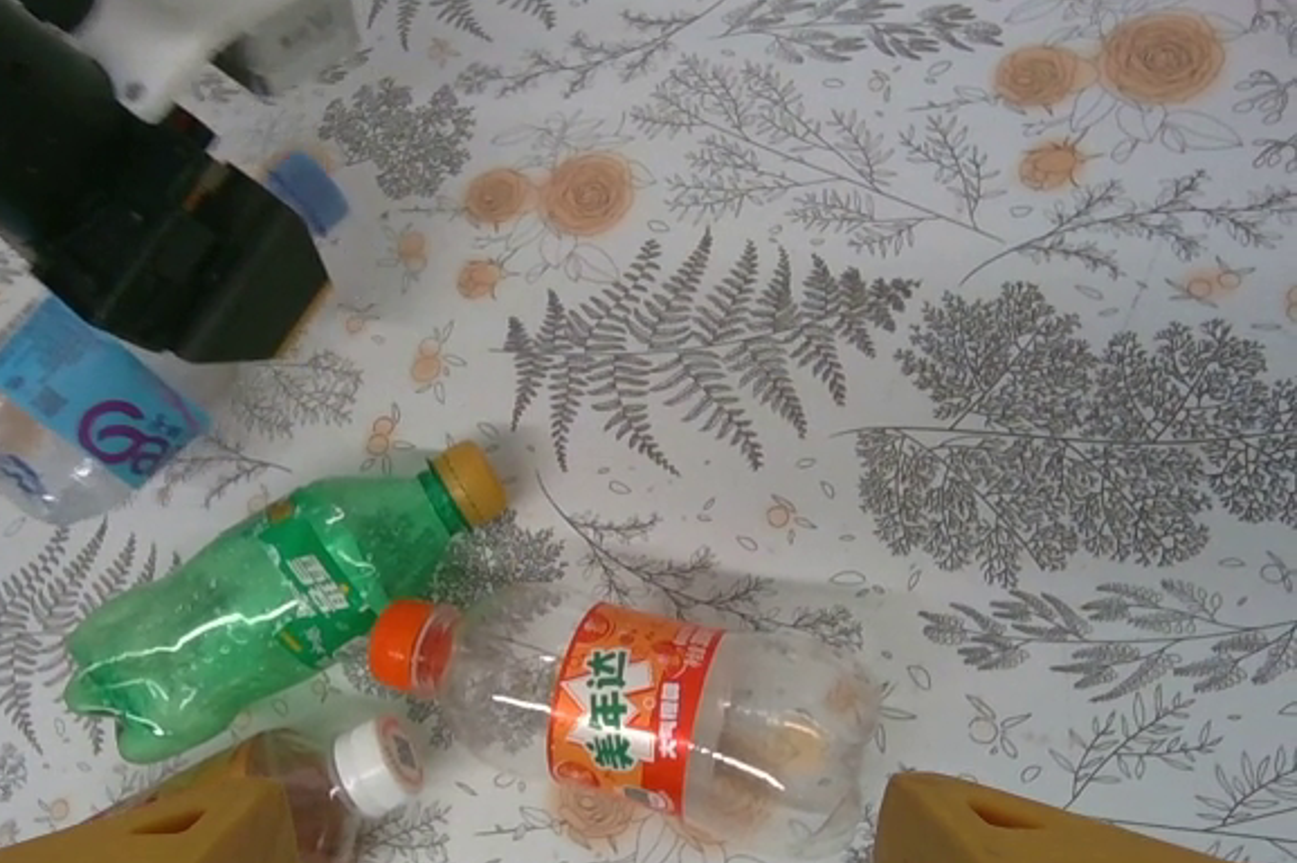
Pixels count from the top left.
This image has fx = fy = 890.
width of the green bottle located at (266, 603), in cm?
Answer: 5.5 cm
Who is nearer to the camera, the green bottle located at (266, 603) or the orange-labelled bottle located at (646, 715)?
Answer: the orange-labelled bottle
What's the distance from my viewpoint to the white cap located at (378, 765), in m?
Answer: 0.282 m
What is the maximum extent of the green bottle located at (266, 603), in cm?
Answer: 15.9 cm
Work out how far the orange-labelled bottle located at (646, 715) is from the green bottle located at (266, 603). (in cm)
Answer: 13.4 cm
